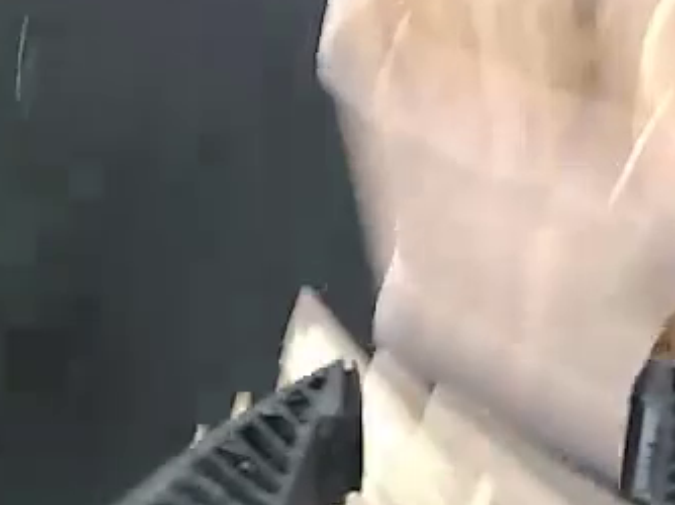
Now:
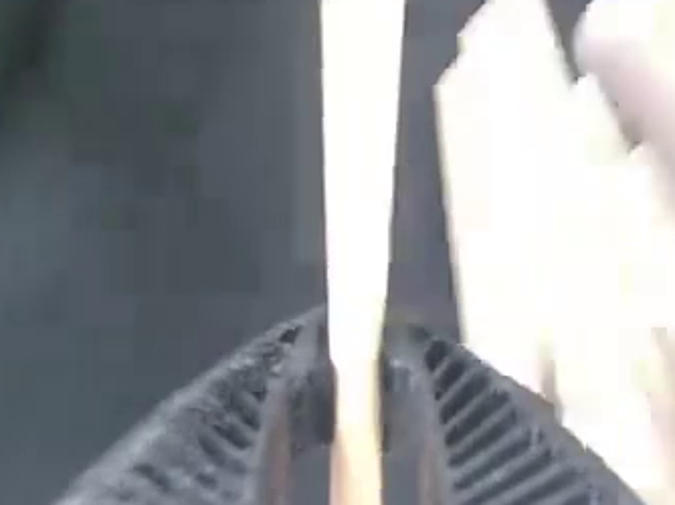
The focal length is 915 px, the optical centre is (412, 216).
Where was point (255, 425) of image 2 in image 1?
on the gripper
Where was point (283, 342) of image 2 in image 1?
on the gripper
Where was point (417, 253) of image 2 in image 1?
hidden
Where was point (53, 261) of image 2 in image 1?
out of view
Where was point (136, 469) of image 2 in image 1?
on the gripper
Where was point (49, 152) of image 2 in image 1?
out of view
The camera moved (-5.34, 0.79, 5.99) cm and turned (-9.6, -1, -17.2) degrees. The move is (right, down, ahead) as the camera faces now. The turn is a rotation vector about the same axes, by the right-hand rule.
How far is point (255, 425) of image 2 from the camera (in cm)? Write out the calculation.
In image 1: it moves with the camera, so can't triangulate
Depth: about 10.6 cm
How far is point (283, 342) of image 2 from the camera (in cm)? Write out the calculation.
In image 1: it moves with the camera, so can't triangulate
Depth: about 12.5 cm
